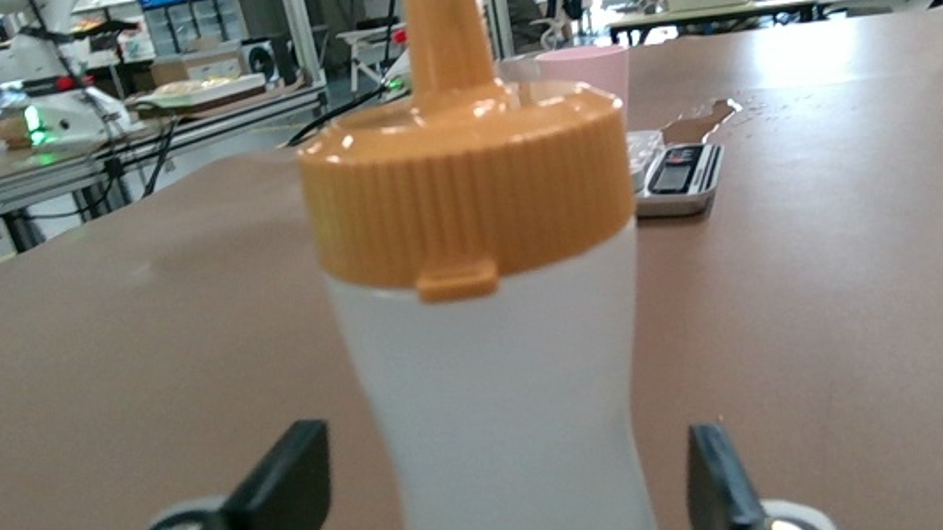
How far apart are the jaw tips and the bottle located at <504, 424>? Around 2.2 in.
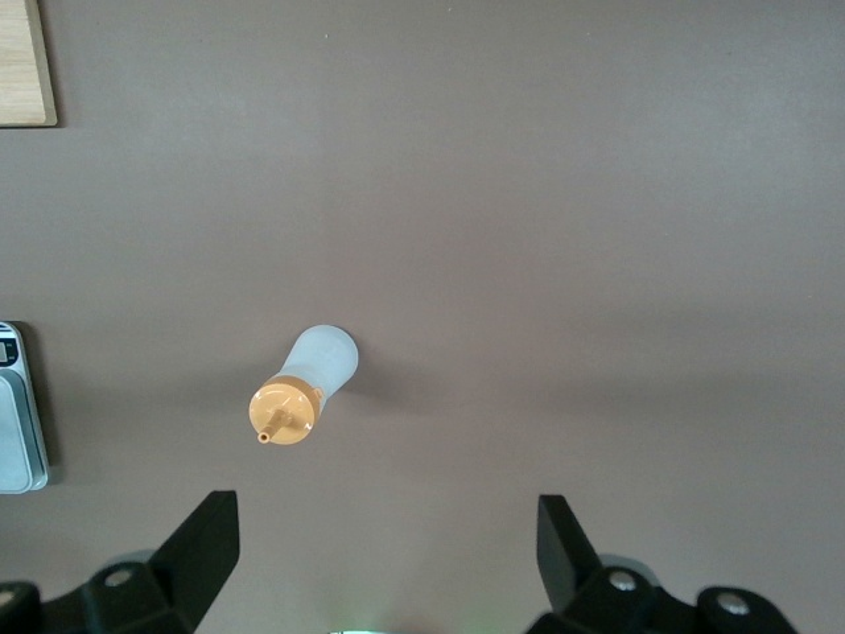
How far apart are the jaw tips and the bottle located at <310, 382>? Around 10.7 in.
